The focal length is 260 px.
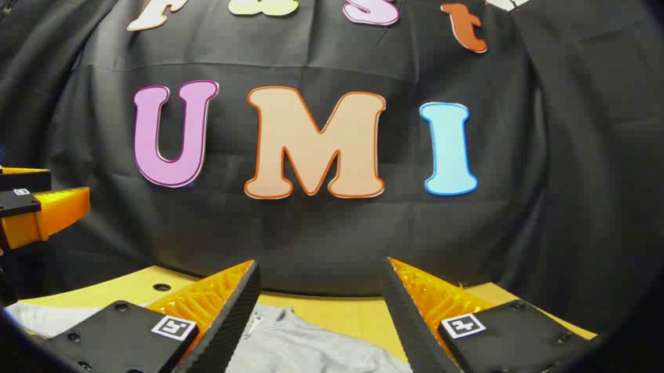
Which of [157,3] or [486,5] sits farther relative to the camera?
[486,5]

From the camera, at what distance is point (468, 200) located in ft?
2.174

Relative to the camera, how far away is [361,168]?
657 millimetres

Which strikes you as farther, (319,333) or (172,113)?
(172,113)

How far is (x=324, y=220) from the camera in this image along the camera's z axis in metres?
0.655

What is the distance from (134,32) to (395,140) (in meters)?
0.956

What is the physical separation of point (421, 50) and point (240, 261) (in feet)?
2.989

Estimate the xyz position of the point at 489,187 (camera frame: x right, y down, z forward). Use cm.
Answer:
(48.1, 1.9, 66.3)

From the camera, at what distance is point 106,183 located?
0.573 m

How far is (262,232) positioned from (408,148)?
473 millimetres

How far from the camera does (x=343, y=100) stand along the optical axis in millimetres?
645

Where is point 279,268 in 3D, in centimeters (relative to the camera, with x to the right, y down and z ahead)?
(-14.1, 26.1, 65.8)

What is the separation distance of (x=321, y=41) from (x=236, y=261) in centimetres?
77.5

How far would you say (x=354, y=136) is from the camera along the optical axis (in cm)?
65.1

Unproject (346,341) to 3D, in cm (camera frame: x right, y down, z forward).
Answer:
(3.3, 34.6, 40.3)

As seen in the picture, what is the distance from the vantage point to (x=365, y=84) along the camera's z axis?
25.58 inches

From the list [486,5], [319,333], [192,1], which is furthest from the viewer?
[486,5]

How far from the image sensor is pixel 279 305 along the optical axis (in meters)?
0.589

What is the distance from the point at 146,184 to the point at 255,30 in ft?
2.085

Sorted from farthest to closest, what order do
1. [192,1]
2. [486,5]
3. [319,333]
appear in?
1. [486,5]
2. [192,1]
3. [319,333]

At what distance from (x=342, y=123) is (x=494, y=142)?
0.494 m

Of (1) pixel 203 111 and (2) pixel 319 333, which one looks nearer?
(2) pixel 319 333

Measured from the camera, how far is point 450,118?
2.194 feet
